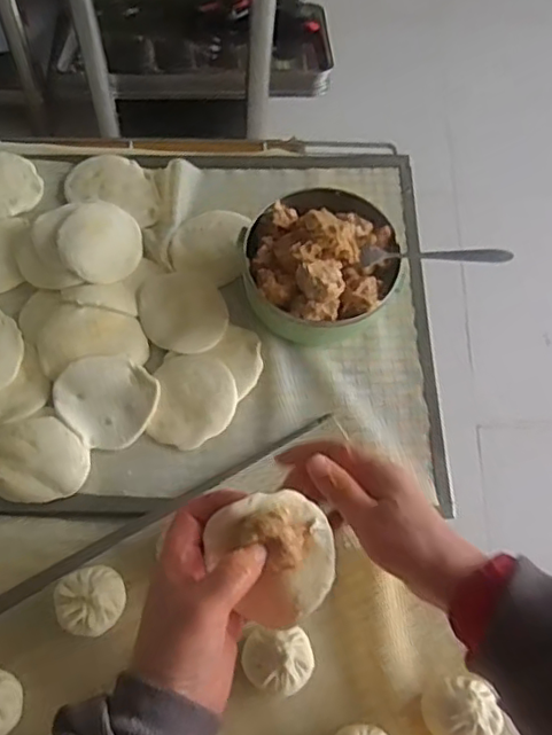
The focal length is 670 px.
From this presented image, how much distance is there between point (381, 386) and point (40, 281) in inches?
13.89

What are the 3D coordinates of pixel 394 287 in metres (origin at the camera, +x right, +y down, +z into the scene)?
(0.104, -0.070, 0.646)

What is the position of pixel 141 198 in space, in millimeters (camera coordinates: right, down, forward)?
(-148, -176, 721)

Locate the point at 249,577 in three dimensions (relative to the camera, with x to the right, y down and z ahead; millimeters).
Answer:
(-17, 121, 372)

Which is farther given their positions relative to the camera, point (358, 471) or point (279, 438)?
point (279, 438)

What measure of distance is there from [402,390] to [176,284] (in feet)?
0.796

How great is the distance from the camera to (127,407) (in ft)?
2.008

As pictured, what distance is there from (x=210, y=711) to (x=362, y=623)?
0.225 m

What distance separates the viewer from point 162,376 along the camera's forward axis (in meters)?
0.622

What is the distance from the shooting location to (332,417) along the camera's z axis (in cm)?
63.3

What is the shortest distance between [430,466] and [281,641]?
21.8cm

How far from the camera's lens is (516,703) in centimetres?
39.3

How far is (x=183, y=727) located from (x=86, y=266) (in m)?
0.446

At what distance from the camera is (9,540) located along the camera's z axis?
0.564 m

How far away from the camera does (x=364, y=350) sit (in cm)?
67.6

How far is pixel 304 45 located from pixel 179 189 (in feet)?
3.402

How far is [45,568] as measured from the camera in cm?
55.5

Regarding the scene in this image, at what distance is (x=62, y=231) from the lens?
0.648 metres

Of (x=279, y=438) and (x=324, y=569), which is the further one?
(x=279, y=438)

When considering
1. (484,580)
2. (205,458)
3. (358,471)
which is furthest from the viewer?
(205,458)

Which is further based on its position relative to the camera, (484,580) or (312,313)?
(312,313)

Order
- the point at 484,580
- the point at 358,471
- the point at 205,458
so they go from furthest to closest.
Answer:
the point at 205,458, the point at 358,471, the point at 484,580

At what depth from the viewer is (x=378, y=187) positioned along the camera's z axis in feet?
2.478
